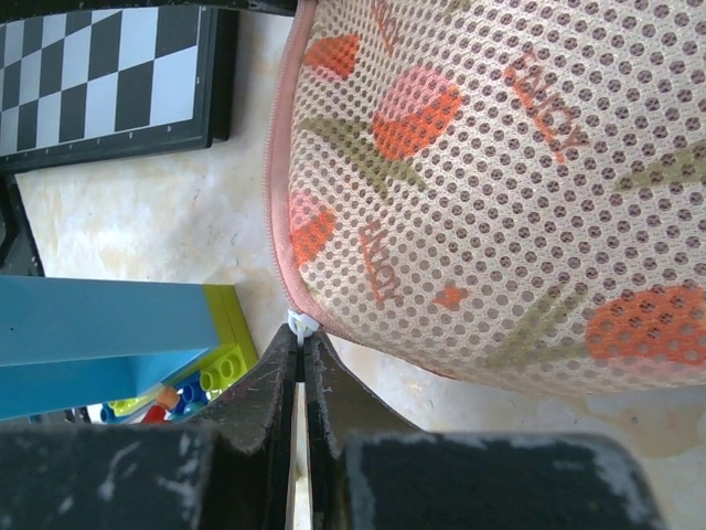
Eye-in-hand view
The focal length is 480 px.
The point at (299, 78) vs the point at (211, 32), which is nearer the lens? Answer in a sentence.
The point at (299, 78) is closer.

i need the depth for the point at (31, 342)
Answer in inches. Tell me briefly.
Roughly 5.7 in from the viewpoint.

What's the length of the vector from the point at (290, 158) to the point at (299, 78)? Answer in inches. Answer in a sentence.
My estimate is 1.0 in.

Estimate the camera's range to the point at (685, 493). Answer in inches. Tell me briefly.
Maybe 5.3 in.

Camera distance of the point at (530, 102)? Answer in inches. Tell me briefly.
About 3.9 in from the camera.

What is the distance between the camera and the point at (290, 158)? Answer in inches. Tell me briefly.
Approximately 5.5 in.

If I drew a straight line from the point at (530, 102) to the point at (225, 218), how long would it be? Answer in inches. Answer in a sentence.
I'd say 6.8 in.

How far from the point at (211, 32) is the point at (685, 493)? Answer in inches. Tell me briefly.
Roughly 9.8 in.

